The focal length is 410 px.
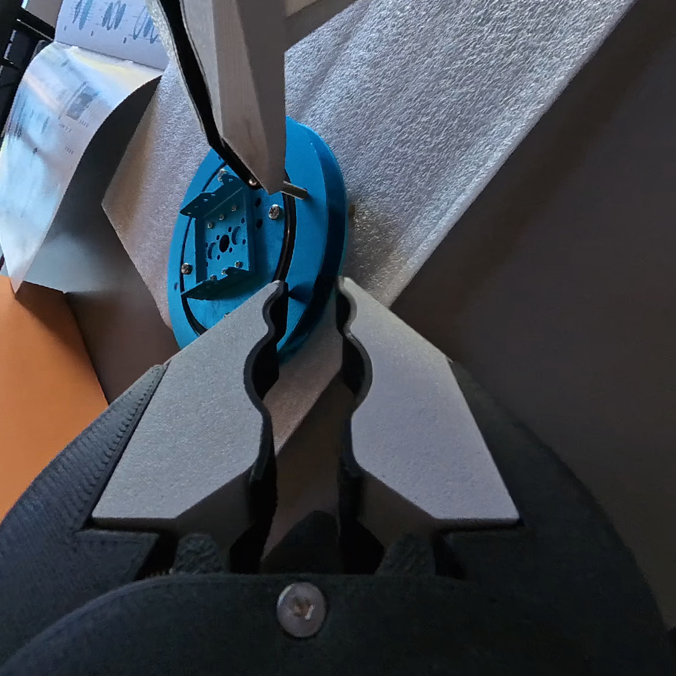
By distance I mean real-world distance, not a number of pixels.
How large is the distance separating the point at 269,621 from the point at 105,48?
1.584 ft

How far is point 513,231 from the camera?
13.6 centimetres

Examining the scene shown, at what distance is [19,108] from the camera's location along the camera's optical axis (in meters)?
0.419

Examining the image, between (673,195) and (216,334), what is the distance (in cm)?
12.6

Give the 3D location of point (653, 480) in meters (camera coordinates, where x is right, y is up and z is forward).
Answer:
(0.078, -0.035, 0.110)

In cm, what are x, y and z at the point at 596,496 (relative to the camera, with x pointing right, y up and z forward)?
(6.8, -4.2, 11.7)

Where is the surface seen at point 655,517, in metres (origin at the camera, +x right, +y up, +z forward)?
(0.077, -0.044, 0.109)

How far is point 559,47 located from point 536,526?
0.471ft

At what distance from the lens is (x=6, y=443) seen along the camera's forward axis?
7.99 inches

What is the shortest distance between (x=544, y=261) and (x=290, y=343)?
0.090 m

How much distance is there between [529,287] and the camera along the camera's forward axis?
0.433 ft

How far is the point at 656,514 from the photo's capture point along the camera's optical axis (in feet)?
0.359

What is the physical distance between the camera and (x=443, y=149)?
5.96 inches

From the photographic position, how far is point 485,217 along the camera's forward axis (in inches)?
5.60

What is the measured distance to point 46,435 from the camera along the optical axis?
0.222m

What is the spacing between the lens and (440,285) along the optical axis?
0.486ft

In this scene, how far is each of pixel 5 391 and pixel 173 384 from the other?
0.690ft
